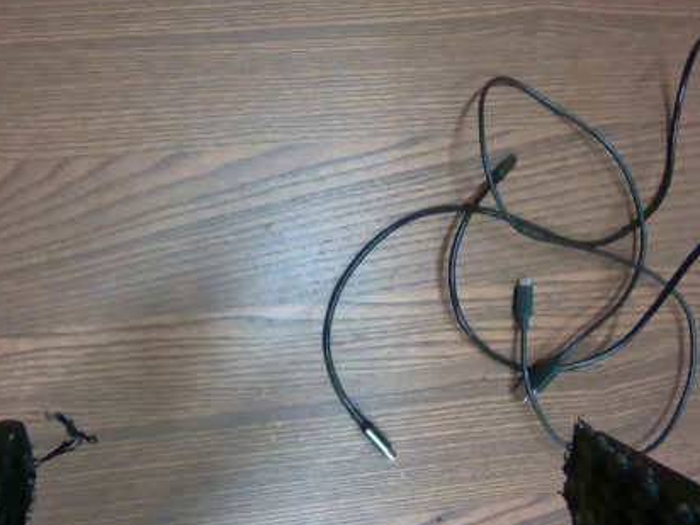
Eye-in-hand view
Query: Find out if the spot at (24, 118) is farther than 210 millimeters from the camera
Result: yes
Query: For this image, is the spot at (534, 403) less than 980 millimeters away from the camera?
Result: yes
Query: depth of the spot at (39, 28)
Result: roughly 389 millimeters
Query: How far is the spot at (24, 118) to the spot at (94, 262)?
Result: roughly 117 millimeters
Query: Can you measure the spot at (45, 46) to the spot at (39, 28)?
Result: roughly 15 millimeters
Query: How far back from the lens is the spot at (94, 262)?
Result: roughly 380 millimeters
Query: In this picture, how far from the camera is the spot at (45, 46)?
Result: roughly 388 millimeters
